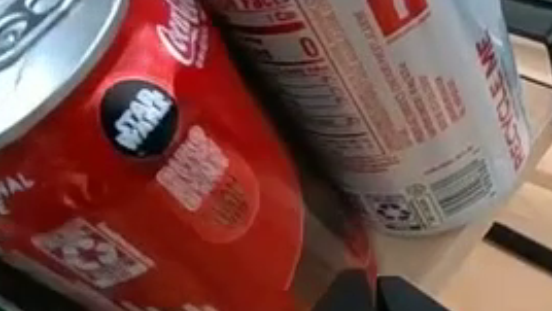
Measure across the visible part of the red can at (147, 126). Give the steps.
Real span ≈ 5.9 cm
Endpoints: (42, 282), (215, 28)
Span in the image = √((215 - 42)² + (282 - 28)²) = 307 px
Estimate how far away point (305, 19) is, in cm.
13.0
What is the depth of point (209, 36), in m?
0.130
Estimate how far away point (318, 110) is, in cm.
15.3
